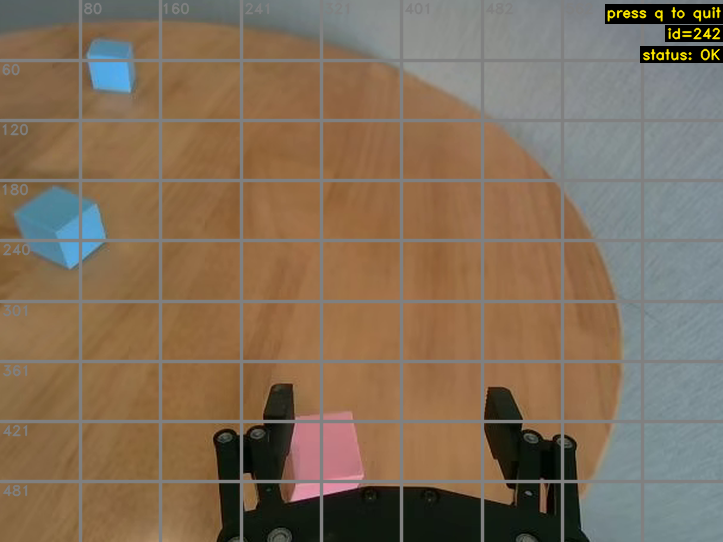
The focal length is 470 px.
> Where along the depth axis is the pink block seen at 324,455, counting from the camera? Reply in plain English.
About 20.5 centimeters from the camera.
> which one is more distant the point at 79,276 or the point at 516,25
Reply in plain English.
The point at 516,25 is further away.
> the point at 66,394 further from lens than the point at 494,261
no
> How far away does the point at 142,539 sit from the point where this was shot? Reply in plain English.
About 19.5 centimeters.
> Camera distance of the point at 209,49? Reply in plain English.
Its depth is about 49.5 centimeters.
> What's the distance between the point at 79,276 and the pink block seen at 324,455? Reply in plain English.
Close to 18.3 centimeters.
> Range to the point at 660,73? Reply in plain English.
I'd say 41.5 centimeters.
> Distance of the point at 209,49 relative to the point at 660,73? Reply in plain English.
43.8 centimeters
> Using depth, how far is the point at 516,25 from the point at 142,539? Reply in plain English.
Best guess: 51.0 centimeters.
